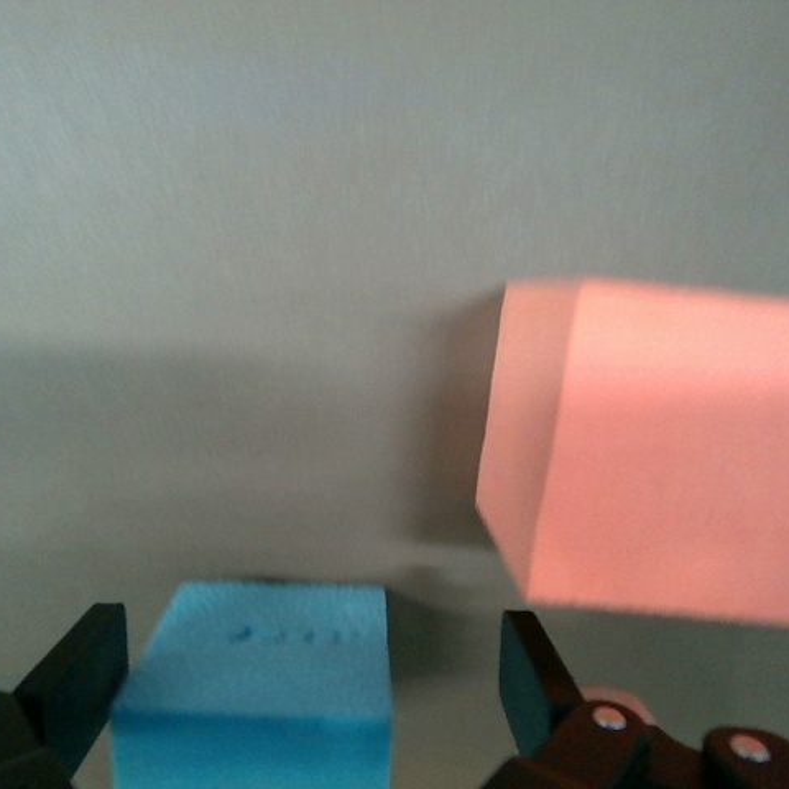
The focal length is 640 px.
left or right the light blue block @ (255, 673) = Left
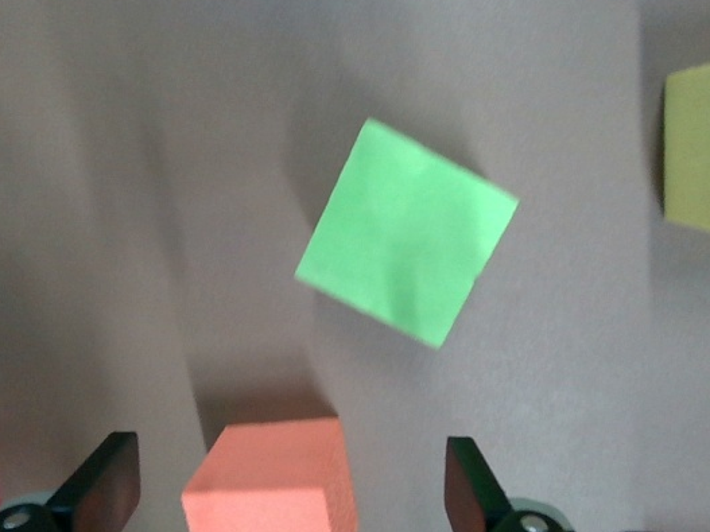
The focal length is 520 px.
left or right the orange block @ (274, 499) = Left
